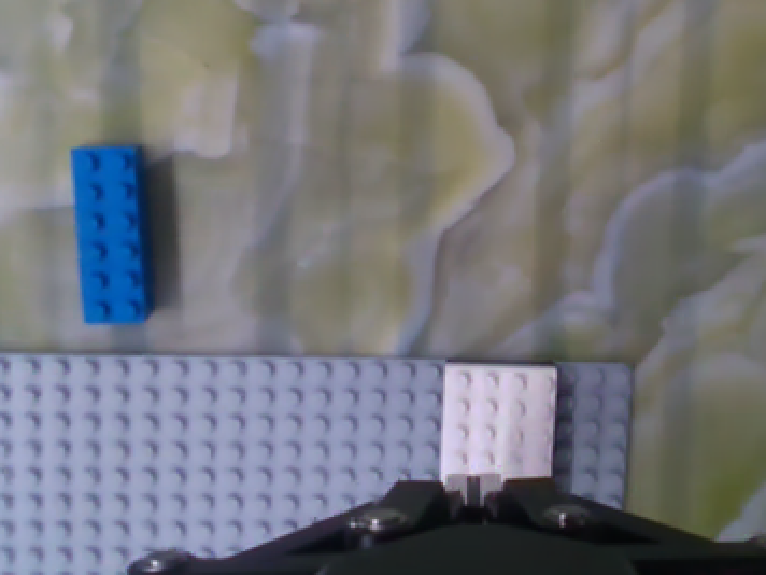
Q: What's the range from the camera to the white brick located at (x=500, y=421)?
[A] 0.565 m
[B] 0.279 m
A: [B]
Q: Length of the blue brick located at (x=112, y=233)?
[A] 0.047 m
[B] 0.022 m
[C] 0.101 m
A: [A]
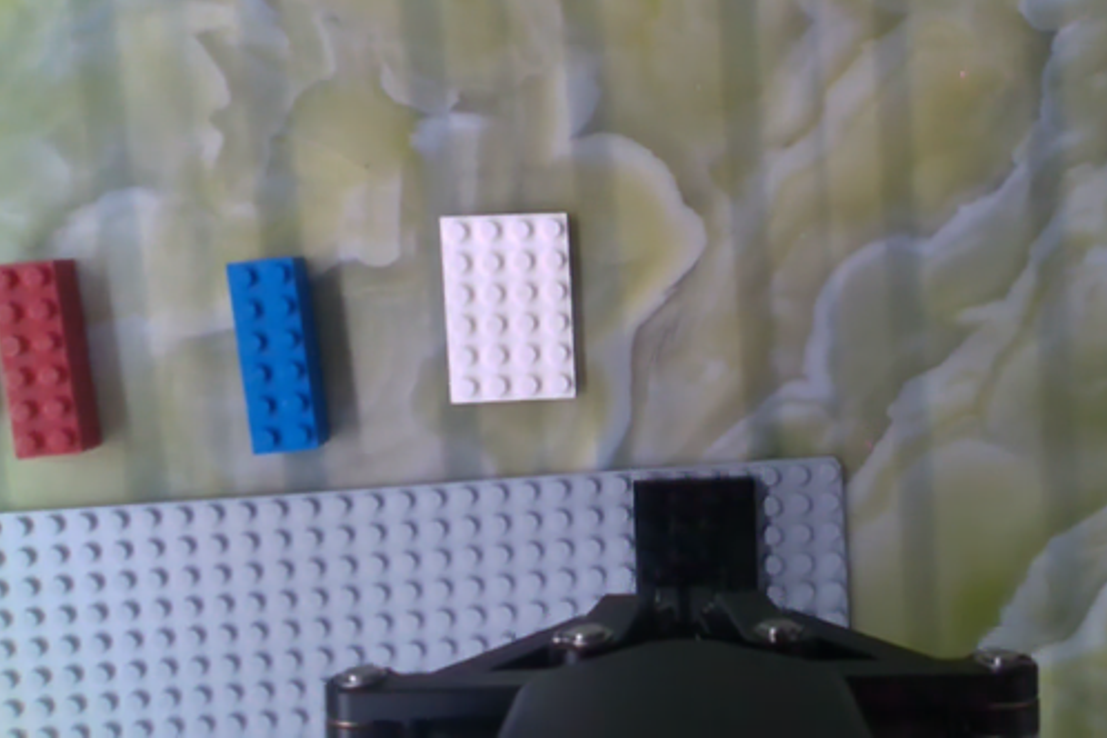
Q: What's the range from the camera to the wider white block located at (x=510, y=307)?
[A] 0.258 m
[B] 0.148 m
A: [A]
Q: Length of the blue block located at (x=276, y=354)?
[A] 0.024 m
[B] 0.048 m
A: [B]
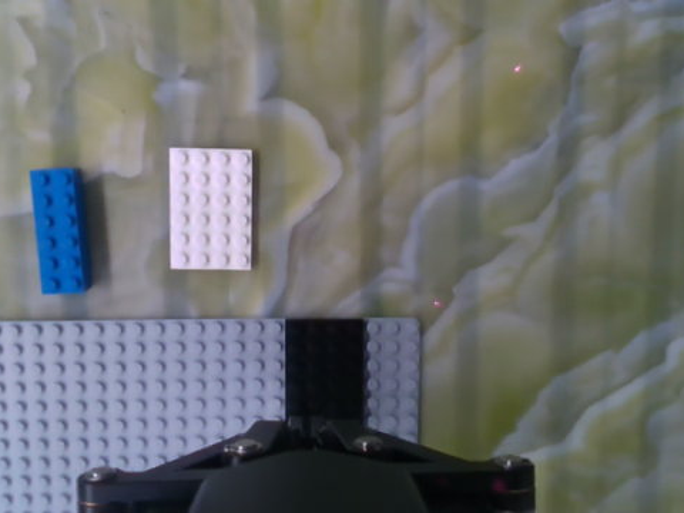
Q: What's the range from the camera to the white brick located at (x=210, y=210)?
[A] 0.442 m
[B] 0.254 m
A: [B]
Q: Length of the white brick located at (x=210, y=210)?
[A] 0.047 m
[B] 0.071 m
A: [A]
